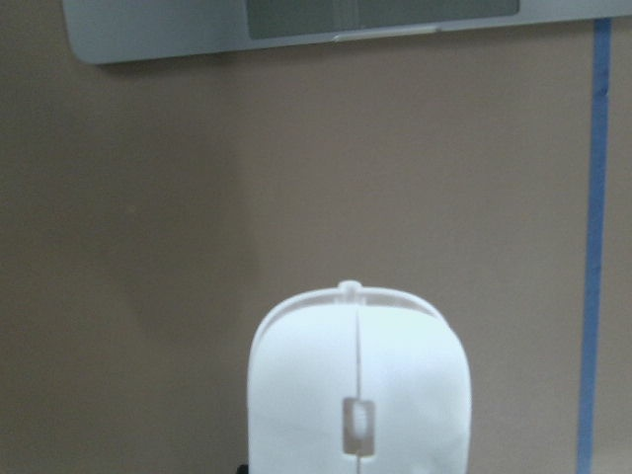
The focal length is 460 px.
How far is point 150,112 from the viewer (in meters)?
0.23

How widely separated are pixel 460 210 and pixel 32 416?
27.2 cm

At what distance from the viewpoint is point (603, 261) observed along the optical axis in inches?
10.57

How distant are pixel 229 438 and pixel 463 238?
0.18 m

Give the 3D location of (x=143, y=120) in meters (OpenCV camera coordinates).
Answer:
(-0.088, -0.060, 0.233)

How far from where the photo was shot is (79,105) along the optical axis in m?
0.23

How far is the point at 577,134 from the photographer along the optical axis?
0.25 m

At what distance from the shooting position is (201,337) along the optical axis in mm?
261

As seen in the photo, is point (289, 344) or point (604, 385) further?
point (604, 385)

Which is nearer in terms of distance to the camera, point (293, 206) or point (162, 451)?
point (293, 206)

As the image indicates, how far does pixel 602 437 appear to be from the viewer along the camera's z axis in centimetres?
29.3

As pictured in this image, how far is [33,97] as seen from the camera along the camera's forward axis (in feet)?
0.75

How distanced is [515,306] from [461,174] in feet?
0.28

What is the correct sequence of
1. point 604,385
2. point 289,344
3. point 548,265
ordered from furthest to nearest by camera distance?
point 604,385 > point 548,265 > point 289,344

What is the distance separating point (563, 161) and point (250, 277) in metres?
0.18

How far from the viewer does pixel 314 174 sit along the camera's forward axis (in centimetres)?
24.5

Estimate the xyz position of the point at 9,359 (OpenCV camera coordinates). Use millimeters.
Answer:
(-172, 68, 256)

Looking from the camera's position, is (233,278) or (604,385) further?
(604,385)

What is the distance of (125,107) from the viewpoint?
0.23m

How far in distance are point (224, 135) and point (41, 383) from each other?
6.91 inches

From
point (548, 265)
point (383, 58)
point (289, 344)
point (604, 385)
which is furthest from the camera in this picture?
point (604, 385)

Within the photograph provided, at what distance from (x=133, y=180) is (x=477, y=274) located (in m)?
0.20

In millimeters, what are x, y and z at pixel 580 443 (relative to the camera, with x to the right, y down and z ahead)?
(169, 131, 292)
